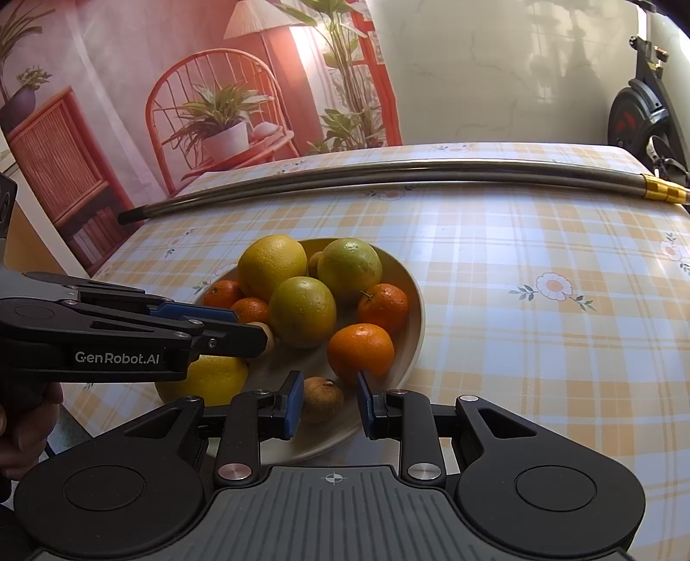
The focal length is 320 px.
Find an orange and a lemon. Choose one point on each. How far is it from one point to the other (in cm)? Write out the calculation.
Orange: pixel (358, 347), depth ≈ 17.7 cm
Lemon: pixel (276, 258), depth ≈ 23.3 cm
Difference across the image ≈ 7.9 cm
Depth difference = 23.3 - 17.7 = 5.6 cm
Total distance = √(difference across the image² + depth difference²) = √(7.9² + 5.6²) = 9.7 cm
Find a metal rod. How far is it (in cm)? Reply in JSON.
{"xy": [408, 172], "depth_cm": 34.8}
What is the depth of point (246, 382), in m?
0.21
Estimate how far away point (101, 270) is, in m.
0.47
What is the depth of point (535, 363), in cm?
16.8
